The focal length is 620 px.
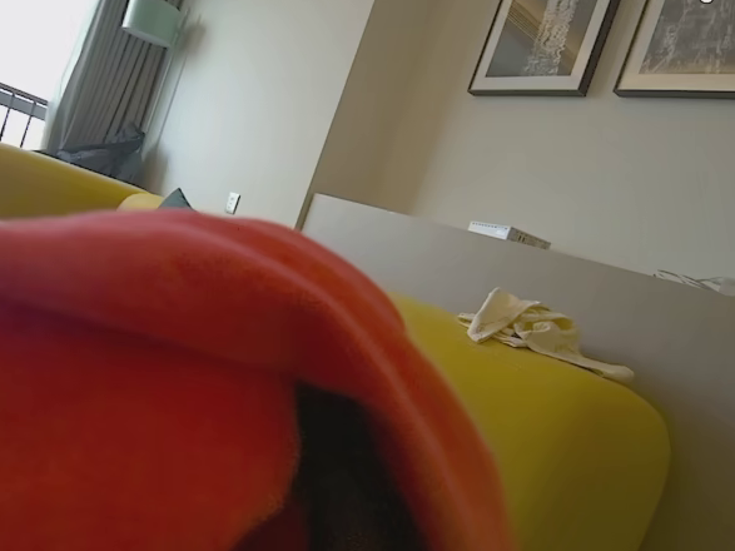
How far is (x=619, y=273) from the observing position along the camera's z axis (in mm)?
1208

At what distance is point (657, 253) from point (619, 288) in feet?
0.931

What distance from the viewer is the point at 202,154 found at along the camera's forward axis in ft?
8.458

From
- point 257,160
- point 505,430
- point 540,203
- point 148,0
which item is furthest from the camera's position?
point 148,0

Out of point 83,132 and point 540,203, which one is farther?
point 83,132

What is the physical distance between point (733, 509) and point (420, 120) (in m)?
1.365

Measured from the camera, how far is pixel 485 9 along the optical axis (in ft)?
6.423

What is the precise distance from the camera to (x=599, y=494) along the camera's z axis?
929 mm

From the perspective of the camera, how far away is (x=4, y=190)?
2312 millimetres

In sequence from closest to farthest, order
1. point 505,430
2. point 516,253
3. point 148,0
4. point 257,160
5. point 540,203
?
point 505,430, point 516,253, point 540,203, point 257,160, point 148,0

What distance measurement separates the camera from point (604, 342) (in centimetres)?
119.6

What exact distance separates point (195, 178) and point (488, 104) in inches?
51.43

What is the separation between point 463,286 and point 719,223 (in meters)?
0.508

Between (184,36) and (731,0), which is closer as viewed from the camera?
(731,0)

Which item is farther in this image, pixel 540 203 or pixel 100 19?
pixel 100 19

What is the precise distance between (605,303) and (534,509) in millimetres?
447

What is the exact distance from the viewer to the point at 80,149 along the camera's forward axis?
2978mm

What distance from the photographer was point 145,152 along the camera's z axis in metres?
3.066

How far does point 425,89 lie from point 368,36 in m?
0.252

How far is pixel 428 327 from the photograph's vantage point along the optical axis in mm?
1171

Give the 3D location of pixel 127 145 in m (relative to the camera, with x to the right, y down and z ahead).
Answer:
(-1.255, -0.670, 3.069)

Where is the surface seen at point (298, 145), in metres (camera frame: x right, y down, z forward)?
(-0.235, -0.435, 2.075)

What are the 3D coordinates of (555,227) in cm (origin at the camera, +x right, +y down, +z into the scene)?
(44.9, -12.0, 161.4)
